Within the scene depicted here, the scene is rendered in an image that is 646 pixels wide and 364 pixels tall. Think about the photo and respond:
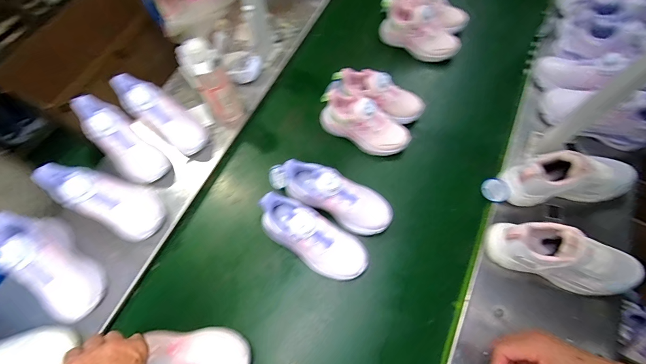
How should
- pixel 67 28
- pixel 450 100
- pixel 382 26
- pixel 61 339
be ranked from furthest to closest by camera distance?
pixel 67 28 > pixel 382 26 > pixel 450 100 > pixel 61 339

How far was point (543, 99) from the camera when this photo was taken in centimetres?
63.4

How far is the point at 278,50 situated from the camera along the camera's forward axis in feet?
2.53

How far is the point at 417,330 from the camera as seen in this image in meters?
0.54

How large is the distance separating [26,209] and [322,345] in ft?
2.12

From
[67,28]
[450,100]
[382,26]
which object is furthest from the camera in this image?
[67,28]

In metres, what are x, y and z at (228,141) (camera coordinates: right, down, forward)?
(-0.215, -0.093, 0.674)

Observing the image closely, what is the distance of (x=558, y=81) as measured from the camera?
24.14 inches

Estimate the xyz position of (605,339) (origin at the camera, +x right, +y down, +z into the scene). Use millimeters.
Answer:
(451, 252, 474)

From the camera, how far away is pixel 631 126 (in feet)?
1.75

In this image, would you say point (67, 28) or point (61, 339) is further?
point (67, 28)

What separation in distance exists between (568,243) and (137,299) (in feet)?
2.41

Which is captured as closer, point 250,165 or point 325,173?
point 325,173

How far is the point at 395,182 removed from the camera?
0.64 metres

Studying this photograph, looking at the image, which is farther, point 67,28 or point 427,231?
point 67,28

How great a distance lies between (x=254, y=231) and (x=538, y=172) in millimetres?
529

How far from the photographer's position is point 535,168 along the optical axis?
502 millimetres

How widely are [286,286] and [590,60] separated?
73.0 centimetres

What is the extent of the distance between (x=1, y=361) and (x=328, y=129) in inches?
27.07

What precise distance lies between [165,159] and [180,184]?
0.06 meters

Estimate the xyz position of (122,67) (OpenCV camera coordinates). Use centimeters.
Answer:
(-84.7, -48.4, 125.3)

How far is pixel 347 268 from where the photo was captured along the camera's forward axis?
1.814 feet

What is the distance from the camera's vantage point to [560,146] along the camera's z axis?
60.0 cm
